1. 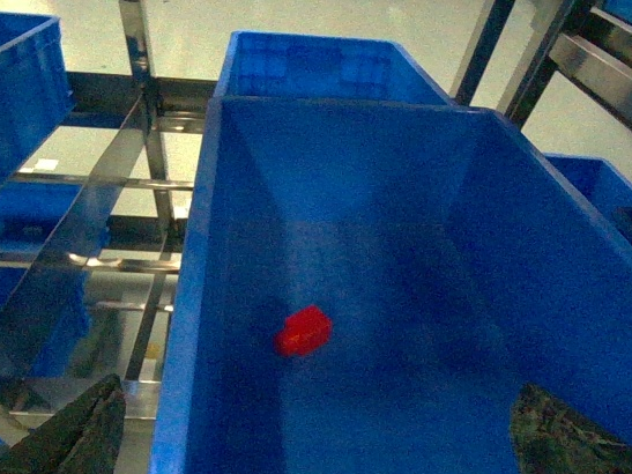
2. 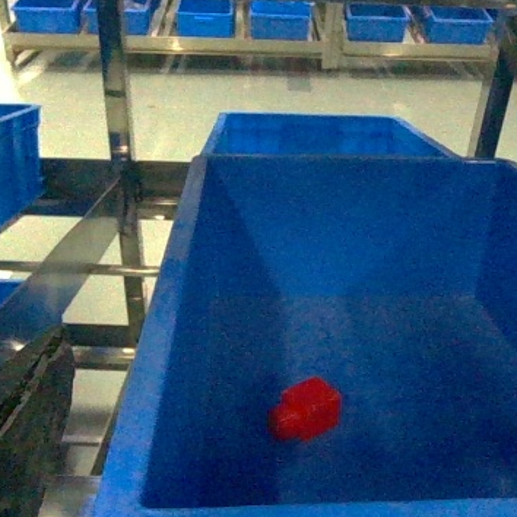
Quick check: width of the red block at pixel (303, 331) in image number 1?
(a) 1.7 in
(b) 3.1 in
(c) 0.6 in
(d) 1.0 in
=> a
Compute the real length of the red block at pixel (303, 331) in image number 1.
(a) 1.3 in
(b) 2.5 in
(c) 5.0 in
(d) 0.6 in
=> b
